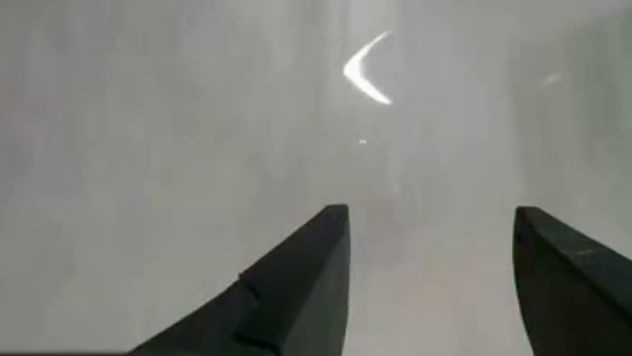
From where this photo was taken, how far away is pixel (433,63)? (in metres)
roughly 0.315 metres

What depth does the camera see pixel (424,28) at? (in metres)
roughly 0.326 metres

depth from camera for pixel (617,353)
(in metres)
roughly 0.067 metres

which of pixel (9,35) and pixel (612,157) does the camera see from farther away
pixel (9,35)

Pixel (160,30) — depth? (in metres)
roughly 0.369 metres

the camera and pixel (249,99) more than 0.1 metres apart? Return a boolean.
true

